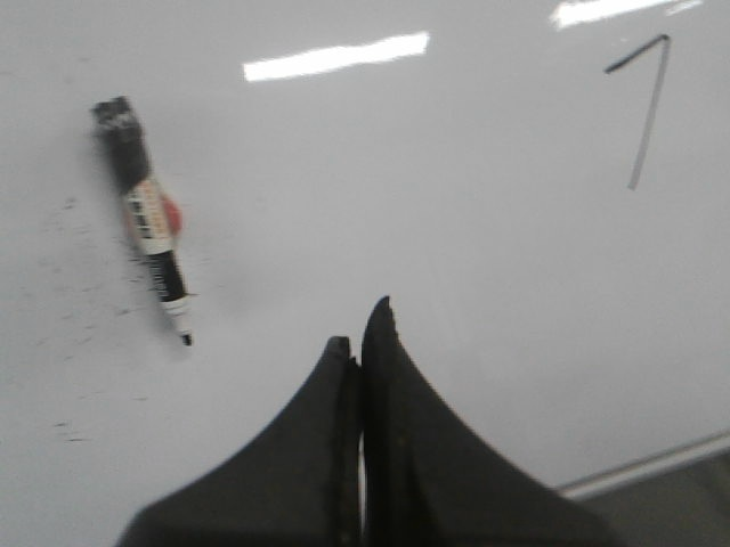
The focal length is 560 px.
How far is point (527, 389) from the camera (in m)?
0.415
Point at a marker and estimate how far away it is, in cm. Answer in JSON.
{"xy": [120, 128], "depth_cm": 28.0}
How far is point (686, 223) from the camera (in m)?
0.412
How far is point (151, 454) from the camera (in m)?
0.356
